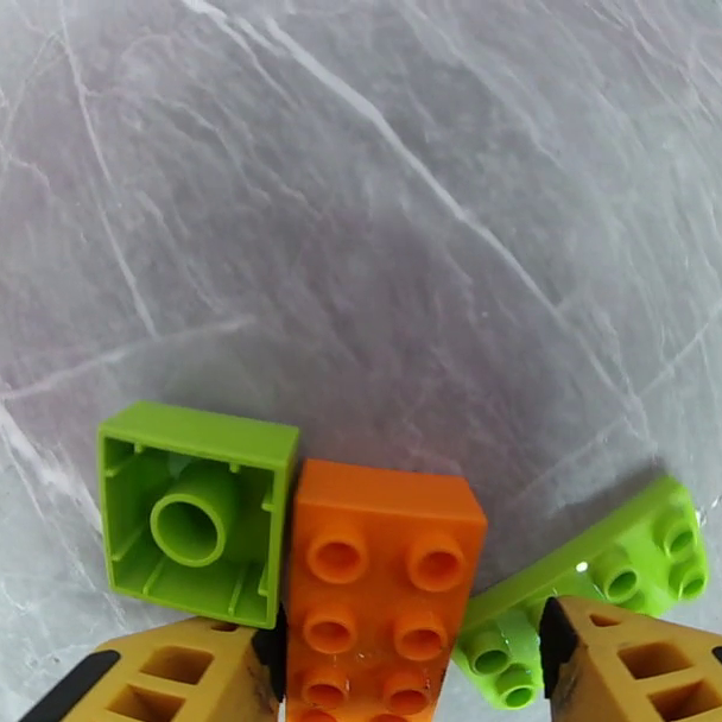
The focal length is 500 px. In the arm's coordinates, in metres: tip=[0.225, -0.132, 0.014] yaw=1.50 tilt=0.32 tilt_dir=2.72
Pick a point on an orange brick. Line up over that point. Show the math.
Orange brick: pixel (386, 543)
Going straight down, the gripper lands at: (428, 618)
Gap right in the picture ≈ -0.009 m
Gap up in the picture ≈ 0.024 m
Picture right, in the arm's axes = (cos(yaw), sin(yaw)) = (cos(1.50), sin(1.50)) = (0.071, 0.997)
Picture up, in the arm's axes = (-sin(yaw), cos(yaw)) = (-0.997, 0.071)
Move = gap right * picture right + gap up * picture up = -0.009 * (0.071, 0.997) + 0.024 * (-0.997, 0.071) = (-0.025, -0.007) m
Goal = tip + move = (0.225, -0.132) + (-0.025, -0.007) = (0.200, -0.139) m
Distance to move = sqrt((-0.025)^2 + (-0.007)^2) = 0.026 m
Lined up to begin with (within 0.02 m)? 0.026 >= 0.02, so no
